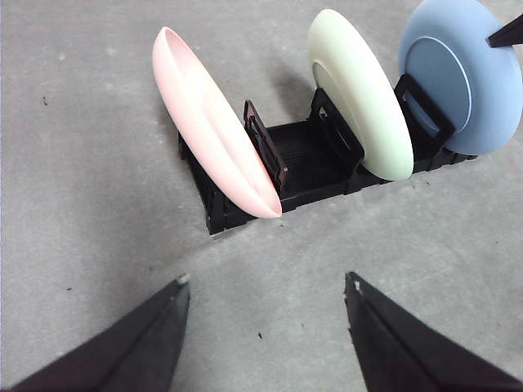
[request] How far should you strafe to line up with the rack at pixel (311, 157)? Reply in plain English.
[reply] Roughly 55 mm right for the rack.
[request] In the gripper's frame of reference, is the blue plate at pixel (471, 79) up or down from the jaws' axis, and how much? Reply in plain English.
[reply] 50 mm up.
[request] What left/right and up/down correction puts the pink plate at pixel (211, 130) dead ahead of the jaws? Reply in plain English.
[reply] It needs 42 mm left and 22 mm up.
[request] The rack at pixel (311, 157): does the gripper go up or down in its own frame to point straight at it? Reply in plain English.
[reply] Move the gripper down.
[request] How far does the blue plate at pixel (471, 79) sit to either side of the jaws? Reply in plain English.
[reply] Just about 199 mm right.
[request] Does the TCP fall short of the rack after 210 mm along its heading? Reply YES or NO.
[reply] YES
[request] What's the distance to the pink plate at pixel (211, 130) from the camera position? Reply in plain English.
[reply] 270 mm, roughly.
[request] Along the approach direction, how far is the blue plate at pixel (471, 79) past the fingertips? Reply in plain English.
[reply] Estimated 279 mm.
